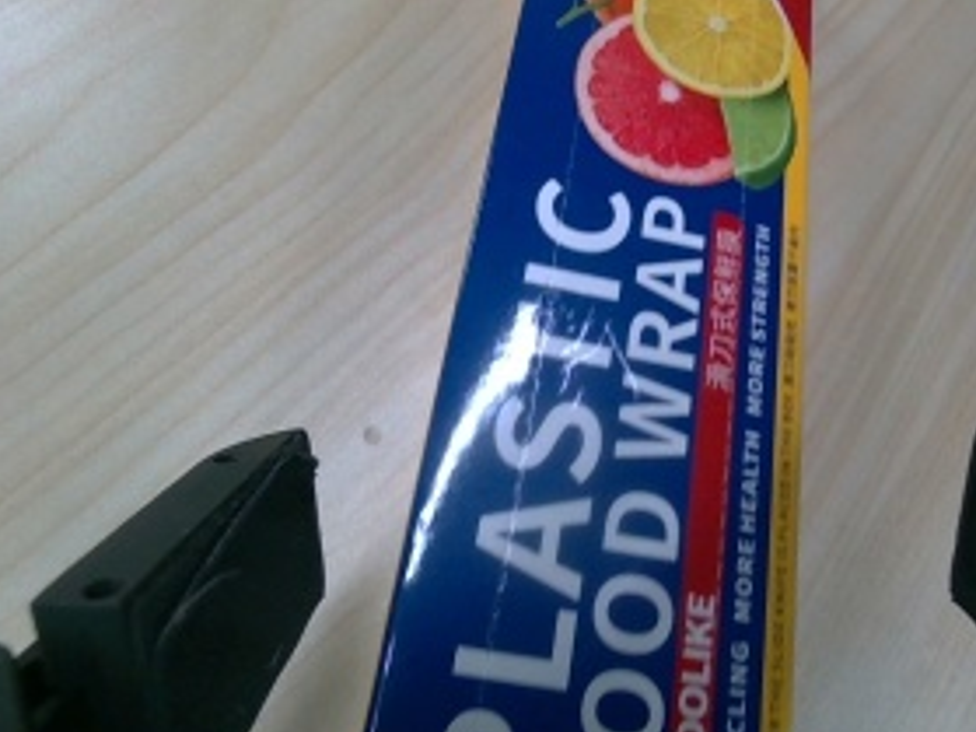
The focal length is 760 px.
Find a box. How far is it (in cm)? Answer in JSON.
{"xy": [582, 712], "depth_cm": 8.7}
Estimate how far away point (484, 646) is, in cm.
8.8
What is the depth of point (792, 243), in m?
0.115
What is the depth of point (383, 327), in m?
0.158
